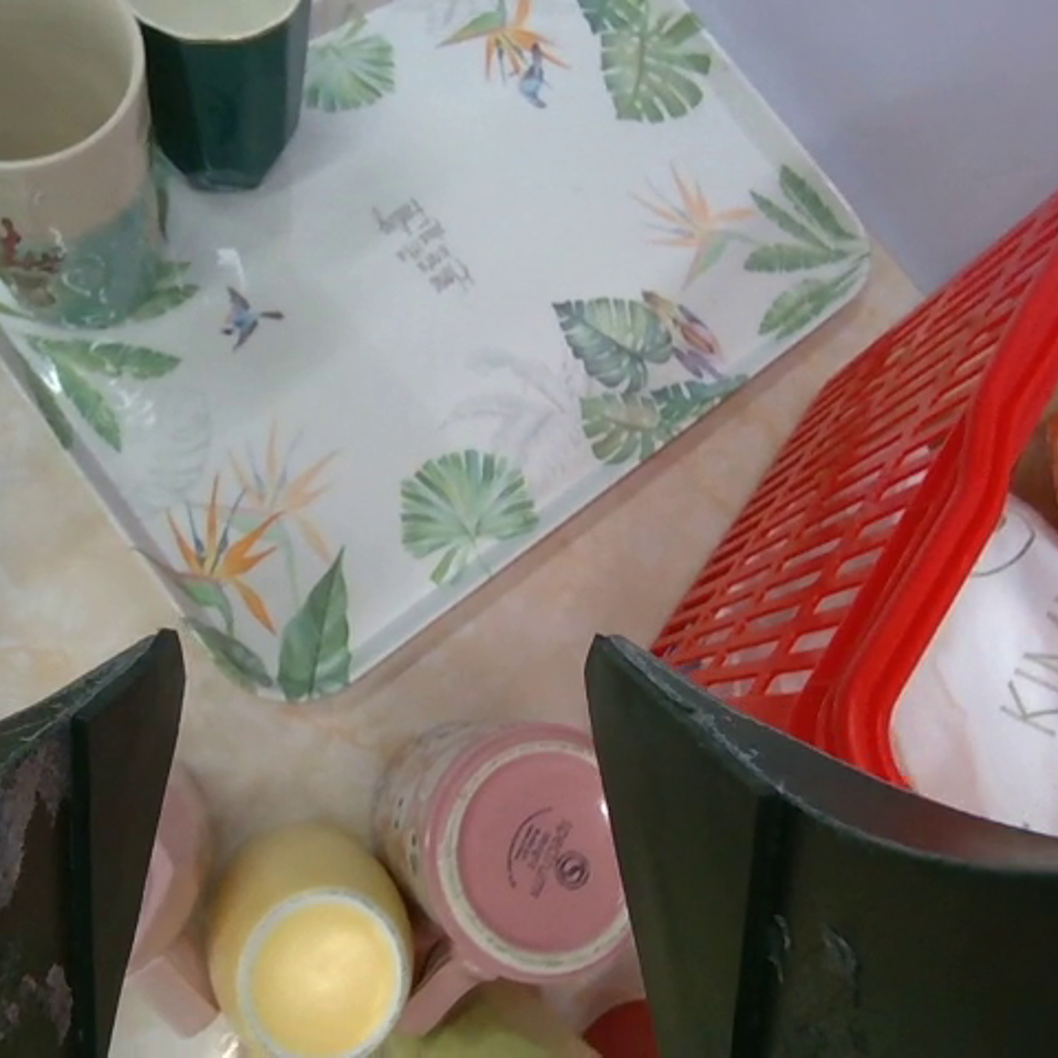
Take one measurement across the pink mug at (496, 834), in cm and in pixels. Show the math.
True size ≈ 8.4 cm
Opposite edges: (483, 724), (514, 980)
Apparent size = √((514 − 483)² + (980 − 724)²) = 258 px
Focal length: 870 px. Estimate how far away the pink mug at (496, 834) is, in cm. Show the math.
Distance = focal length × true size / apparent size = 870 × 8.4 / 258 = 28.3 cm
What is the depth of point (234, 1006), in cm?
28.0
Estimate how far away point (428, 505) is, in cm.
42.8
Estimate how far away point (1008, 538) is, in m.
0.264
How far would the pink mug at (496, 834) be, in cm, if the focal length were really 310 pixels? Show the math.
Distance = focal length × true size / apparent size = 310 × 8.4 / 258 = 10.1 cm
